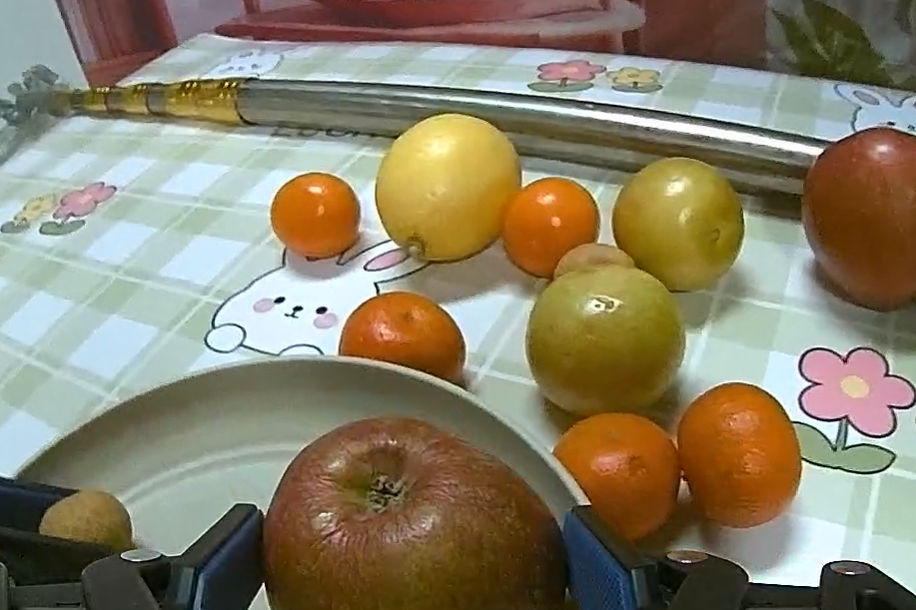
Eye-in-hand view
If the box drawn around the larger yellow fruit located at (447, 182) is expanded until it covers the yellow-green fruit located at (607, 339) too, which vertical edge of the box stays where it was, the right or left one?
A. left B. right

A. left

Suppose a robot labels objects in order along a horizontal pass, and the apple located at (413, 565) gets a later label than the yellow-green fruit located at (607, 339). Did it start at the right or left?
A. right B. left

A. right

